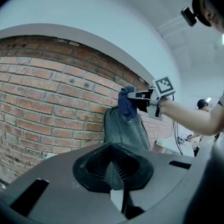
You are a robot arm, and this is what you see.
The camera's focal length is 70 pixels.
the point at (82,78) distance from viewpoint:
32.8 cm
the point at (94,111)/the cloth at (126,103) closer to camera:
the cloth at (126,103)
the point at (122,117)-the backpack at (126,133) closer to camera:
the backpack at (126,133)
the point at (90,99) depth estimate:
36.3 cm
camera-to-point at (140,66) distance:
37.1 cm
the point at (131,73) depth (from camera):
49.5 cm
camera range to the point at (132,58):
32.7 cm
